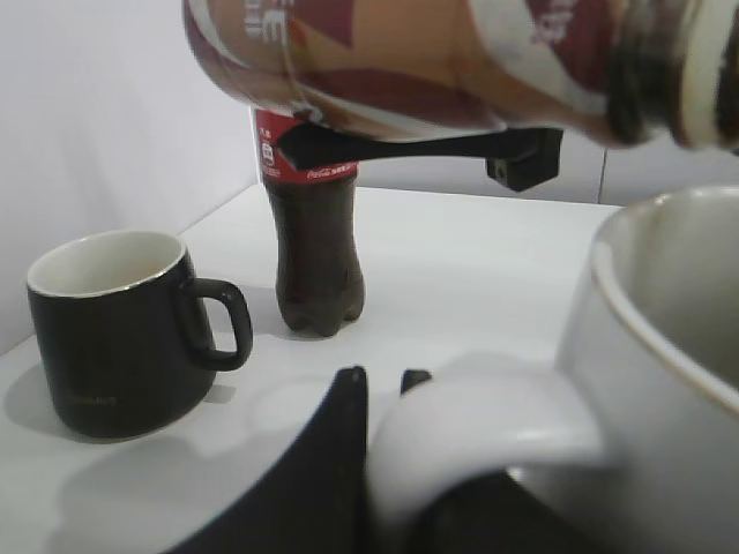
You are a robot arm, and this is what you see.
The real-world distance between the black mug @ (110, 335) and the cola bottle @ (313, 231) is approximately 13.0 centimeters.
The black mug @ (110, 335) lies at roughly 28.3 centimeters from the camera.
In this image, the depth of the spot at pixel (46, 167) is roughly 40.2 centimeters.
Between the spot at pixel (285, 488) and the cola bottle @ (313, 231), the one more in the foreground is the spot at pixel (285, 488).
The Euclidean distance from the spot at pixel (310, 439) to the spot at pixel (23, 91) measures 39.1 centimeters.
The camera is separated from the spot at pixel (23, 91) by 38.0 centimeters.
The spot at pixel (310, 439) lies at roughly 8.8 centimeters from the camera.
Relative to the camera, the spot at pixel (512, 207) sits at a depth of 58.7 centimeters.
